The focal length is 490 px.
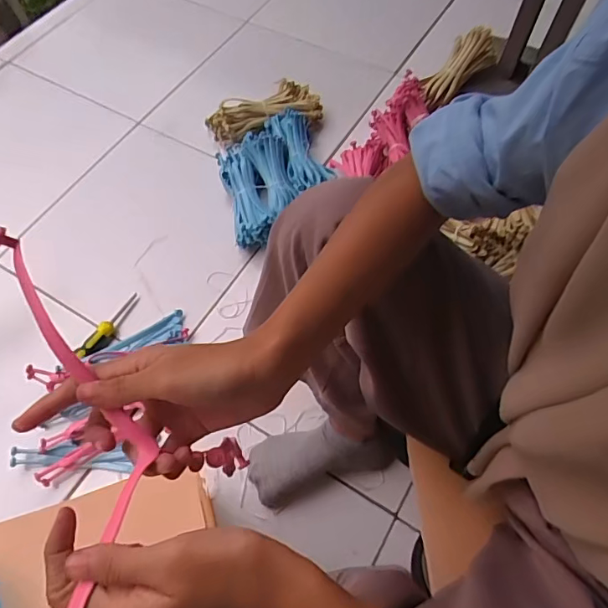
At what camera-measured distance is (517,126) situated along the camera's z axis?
0.924 feet

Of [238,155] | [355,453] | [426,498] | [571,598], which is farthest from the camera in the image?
[238,155]

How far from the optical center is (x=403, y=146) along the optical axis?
0.855 meters

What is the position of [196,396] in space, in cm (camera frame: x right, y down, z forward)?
(-6.0, 5.1, 27.1)

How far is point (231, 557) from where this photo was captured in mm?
229

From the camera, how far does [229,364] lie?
27.4cm

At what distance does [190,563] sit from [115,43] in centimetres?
140.9

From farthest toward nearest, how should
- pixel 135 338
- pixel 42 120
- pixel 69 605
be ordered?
pixel 42 120 → pixel 135 338 → pixel 69 605

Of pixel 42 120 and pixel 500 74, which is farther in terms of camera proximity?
pixel 42 120

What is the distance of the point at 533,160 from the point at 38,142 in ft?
3.748

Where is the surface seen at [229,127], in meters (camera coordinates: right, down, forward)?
(-0.141, -0.331, 0.910)

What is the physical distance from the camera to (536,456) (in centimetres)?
28.3

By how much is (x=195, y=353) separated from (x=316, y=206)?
173 millimetres

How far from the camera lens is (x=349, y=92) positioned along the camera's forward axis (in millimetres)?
1323

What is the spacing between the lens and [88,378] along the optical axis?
11.16 inches

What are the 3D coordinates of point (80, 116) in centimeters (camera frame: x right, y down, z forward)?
(-51.3, -43.0, 111.3)

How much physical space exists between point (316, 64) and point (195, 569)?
122.3 cm

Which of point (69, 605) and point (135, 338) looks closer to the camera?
point (69, 605)

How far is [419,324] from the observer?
446 millimetres

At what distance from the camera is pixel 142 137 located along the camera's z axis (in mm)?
966

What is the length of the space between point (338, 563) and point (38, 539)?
0.354 meters

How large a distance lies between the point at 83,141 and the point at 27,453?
77.1 centimetres
